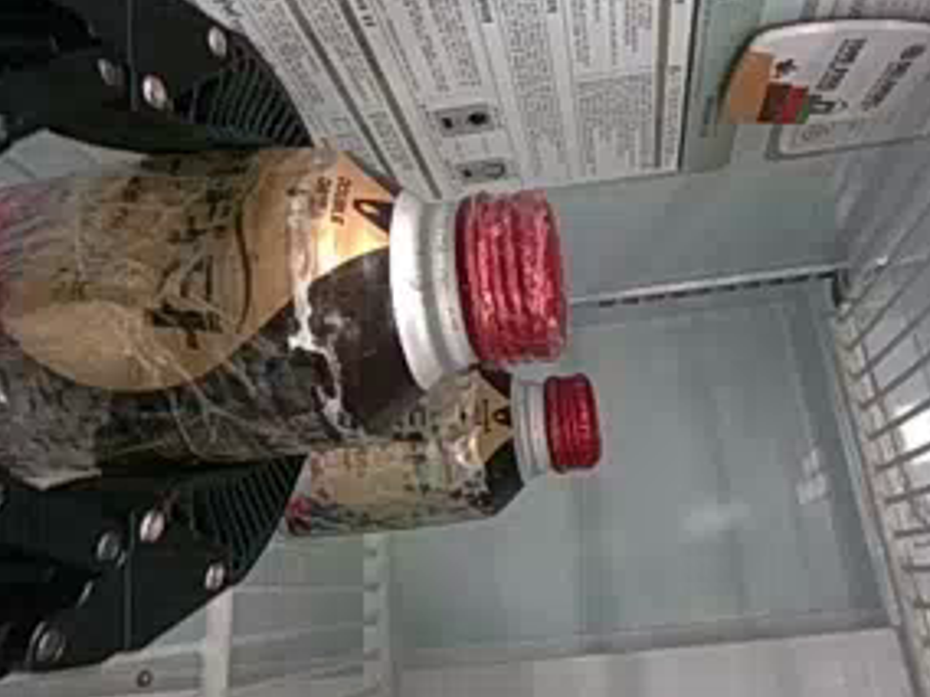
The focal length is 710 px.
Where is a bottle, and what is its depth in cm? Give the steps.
Location: (496, 430)
Edges: (293, 534), (591, 390)
Apparent size = sqrt((591 - 293)^2 + (534 - 390)^2) = 331 px
Physical size: about 12.7 cm
Depth = focal length * physical size / apparent size = 710 * 12.7 / 331 = 27.2 cm
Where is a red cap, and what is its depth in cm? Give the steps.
Location: (571, 397)
Edges: (568, 379), (577, 470)
Apparent size = sqrt((577 - 568)^2 + (470 - 379)^2) = 91 px
Physical size: about 3.4 cm
Depth = focal length * physical size / apparent size = 710 * 3.4 / 91 = 26.5 cm
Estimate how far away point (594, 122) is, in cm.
26.5
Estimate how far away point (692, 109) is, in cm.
26.1
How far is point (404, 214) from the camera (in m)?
0.14
